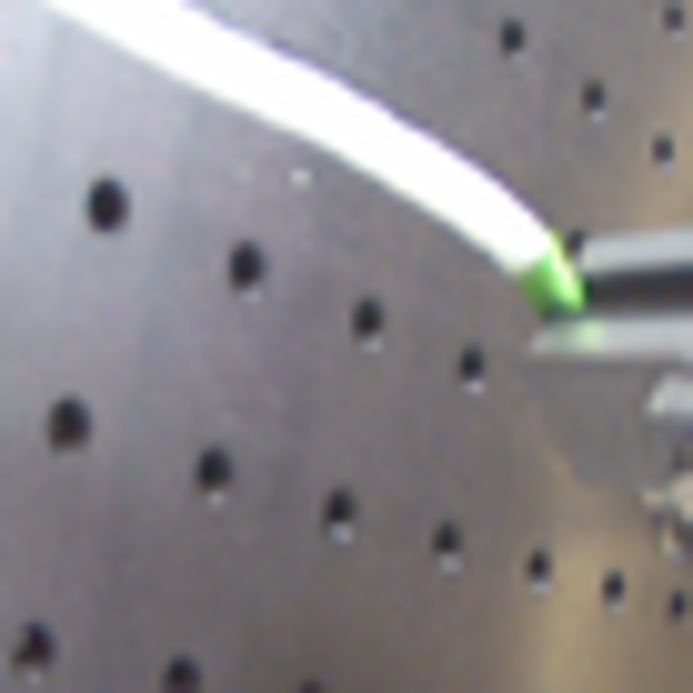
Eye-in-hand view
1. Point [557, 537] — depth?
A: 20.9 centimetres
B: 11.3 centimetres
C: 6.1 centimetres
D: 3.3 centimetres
A
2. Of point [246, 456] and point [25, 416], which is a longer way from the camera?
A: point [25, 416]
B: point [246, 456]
B
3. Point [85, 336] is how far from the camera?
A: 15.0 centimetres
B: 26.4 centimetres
A
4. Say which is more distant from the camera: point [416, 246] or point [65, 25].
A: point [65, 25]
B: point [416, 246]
B
